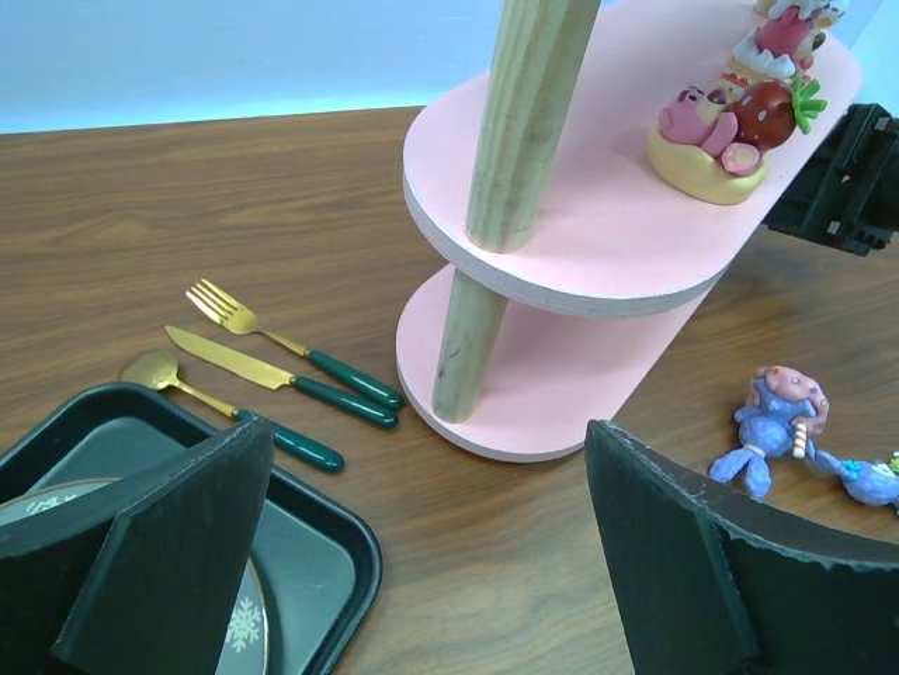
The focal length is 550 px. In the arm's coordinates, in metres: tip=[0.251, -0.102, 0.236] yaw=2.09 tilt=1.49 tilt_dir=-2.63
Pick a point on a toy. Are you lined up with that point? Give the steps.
Toy: at (784, 401)
Going straight down, the gripper lands at: (408, 607)
Offset right in the picture ≈ 0.261 m
Offset up in the picture ≈ 0.128 m
Picture right, in the arm's axes = (cos(yaw), sin(yaw)) = (cos(2.09), sin(2.09)) = (-0.496, 0.868)
Picture up, in the arm's axes = (-sin(yaw), cos(yaw)) = (-0.868, -0.496)
Move = offset right * picture right + offset up * picture up = 0.261 * (-0.496, 0.868) + 0.128 * (-0.868, -0.496) = (-0.241, 0.163) m
Goal = tip + move = (0.251, -0.102) + (-0.241, 0.163) = (0.010, 0.061) m
Length of the move = sqrt((-0.241)^2 + 0.163^2) = 0.291 m
Lined up (within 0.02 m)? 0.291 >= 0.02, so no
